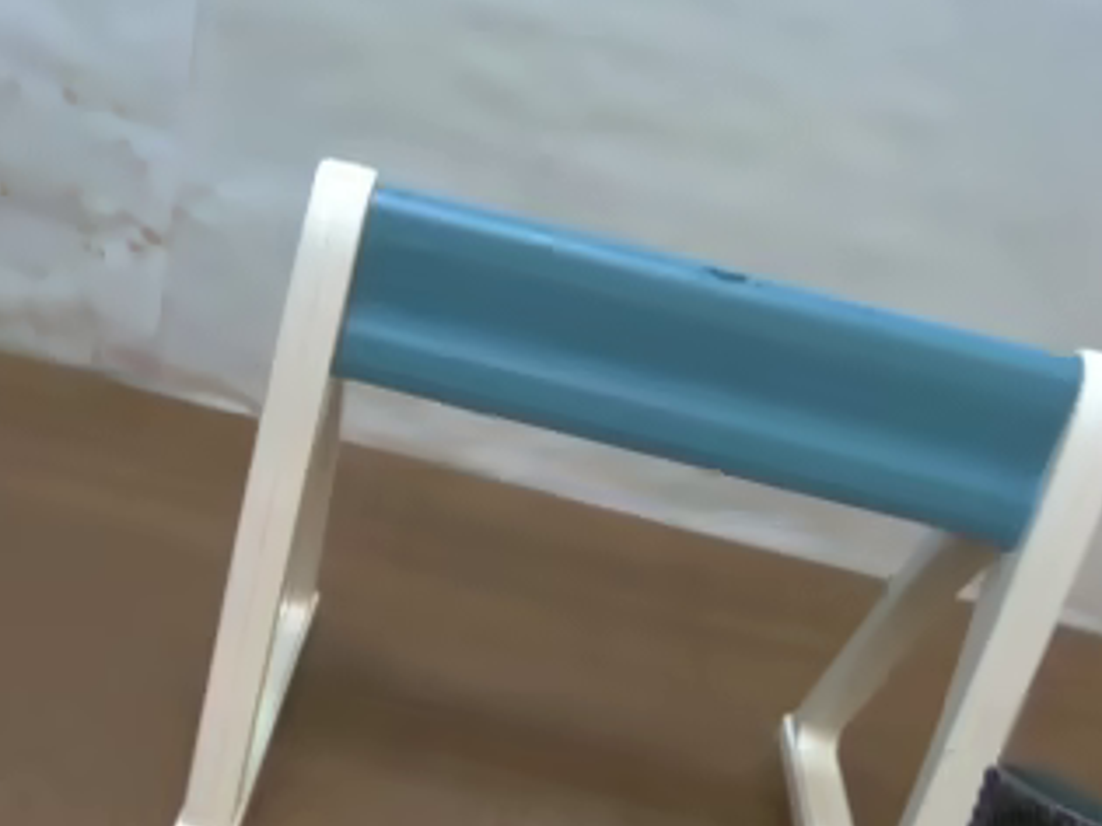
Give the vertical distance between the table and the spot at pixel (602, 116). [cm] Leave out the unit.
24.5
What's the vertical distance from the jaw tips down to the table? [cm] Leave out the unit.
34.5
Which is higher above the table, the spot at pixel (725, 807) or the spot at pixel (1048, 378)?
spot at pixel (1048, 378)
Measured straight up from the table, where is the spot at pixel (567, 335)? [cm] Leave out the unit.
24.3
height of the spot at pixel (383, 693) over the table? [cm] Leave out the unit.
0.0
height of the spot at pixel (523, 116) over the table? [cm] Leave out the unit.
23.4
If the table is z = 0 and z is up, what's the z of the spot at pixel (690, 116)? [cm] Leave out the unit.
25.7
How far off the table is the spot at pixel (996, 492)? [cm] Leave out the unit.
23.0
